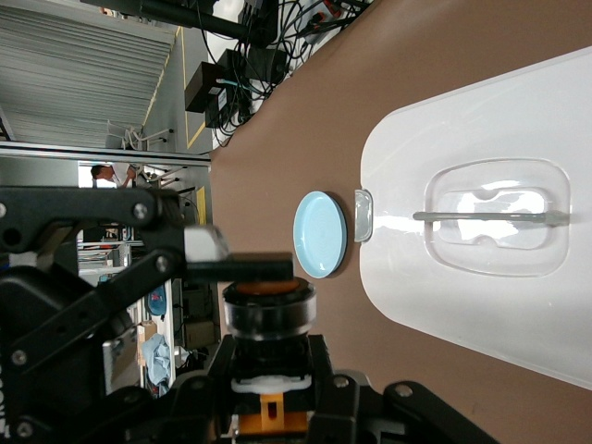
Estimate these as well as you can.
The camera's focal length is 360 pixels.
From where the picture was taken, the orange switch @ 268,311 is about 11.5 centimetres away.
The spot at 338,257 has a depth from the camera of 69.5 centimetres.
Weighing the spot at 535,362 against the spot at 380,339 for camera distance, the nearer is the spot at 535,362.
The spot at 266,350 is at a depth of 11.6 centimetres.
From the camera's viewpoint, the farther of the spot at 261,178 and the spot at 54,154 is the spot at 54,154.
